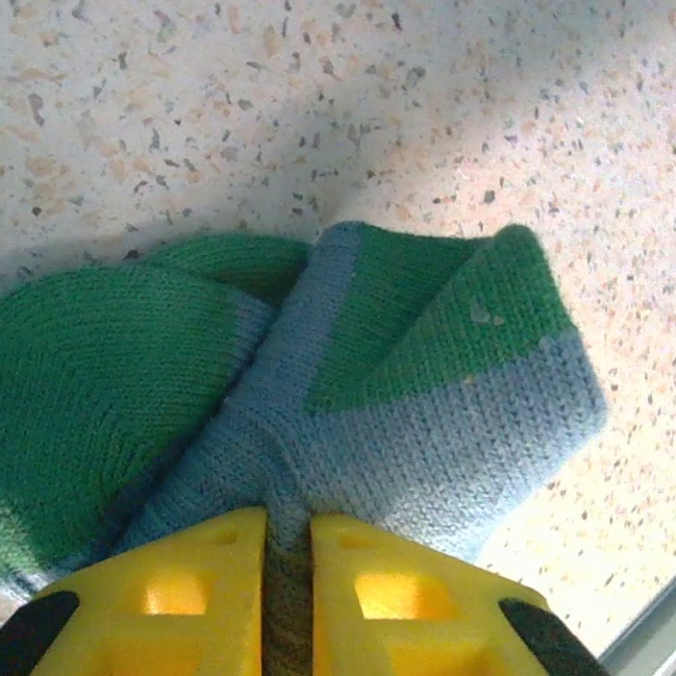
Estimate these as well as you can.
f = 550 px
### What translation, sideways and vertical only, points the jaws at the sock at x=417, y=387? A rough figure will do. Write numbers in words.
right twenty millimetres, up twenty-eight millimetres

